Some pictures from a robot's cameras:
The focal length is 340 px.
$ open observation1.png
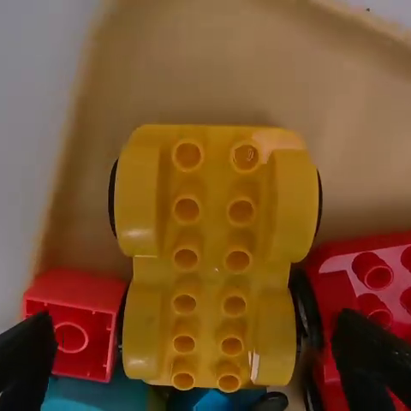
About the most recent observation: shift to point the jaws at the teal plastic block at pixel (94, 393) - left: 0.036 m; down: 0.039 m
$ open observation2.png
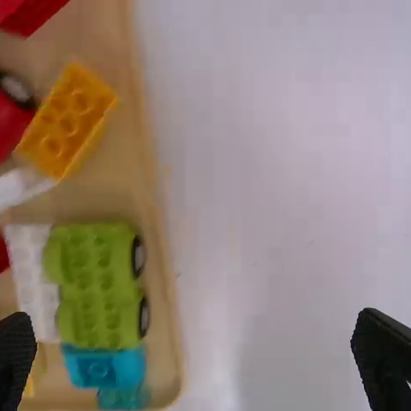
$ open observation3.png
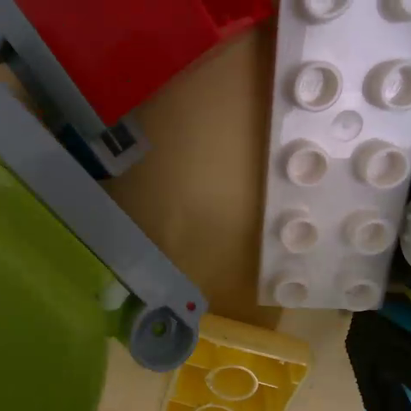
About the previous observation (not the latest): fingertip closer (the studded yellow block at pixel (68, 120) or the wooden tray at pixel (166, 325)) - the studded yellow block
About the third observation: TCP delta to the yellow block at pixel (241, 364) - right: 0.012 m; down: 0.004 m; back: 0.008 m
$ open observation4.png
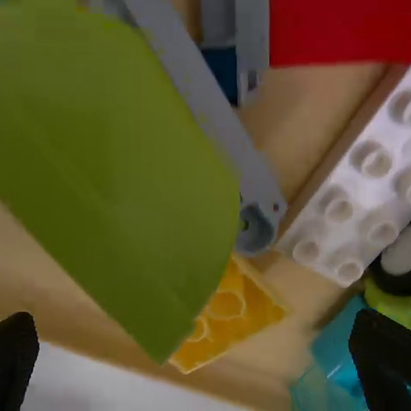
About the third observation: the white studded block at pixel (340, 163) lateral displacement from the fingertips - right: 0.033 m
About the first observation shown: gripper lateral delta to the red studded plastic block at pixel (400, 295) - right: 0.070 m
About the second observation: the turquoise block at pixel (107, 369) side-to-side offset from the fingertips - left: 0.063 m
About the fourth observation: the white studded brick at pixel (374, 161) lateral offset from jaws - right: 0.051 m
